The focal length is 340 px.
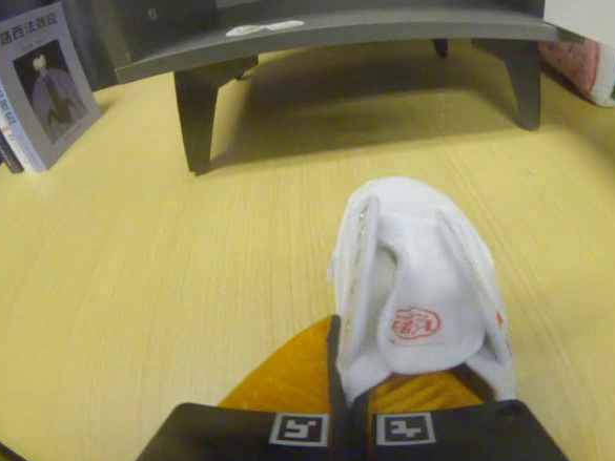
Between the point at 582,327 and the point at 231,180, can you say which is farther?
the point at 231,180

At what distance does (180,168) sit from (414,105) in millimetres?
263

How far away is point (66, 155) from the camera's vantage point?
0.40 metres

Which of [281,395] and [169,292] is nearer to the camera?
[281,395]

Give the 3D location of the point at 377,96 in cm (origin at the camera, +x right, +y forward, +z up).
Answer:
(8.1, 37.2, 18.2)

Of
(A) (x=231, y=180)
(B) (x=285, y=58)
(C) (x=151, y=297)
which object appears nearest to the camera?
(C) (x=151, y=297)

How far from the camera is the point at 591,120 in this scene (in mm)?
283

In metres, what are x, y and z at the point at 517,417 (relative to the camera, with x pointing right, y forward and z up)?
(0.049, 0.063, -0.057)

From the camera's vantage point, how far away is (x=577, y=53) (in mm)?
286

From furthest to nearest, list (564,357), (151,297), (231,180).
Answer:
(231,180) → (151,297) → (564,357)

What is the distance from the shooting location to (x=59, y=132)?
0.38 meters

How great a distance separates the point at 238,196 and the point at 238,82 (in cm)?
28.6

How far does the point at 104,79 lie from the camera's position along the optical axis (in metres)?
0.60

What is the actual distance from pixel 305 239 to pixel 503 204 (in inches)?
5.72

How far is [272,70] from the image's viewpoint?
0.47m

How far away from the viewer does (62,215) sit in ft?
0.98

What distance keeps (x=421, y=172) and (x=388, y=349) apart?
7.58 inches

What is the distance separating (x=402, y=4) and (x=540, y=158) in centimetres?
21.3

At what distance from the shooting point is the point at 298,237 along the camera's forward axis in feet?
0.77

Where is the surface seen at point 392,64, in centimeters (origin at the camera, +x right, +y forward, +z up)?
(12.0, 43.9, 27.9)

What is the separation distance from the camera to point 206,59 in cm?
20.0

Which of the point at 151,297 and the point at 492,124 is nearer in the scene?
the point at 151,297

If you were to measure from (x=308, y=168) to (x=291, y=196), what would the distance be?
42 millimetres
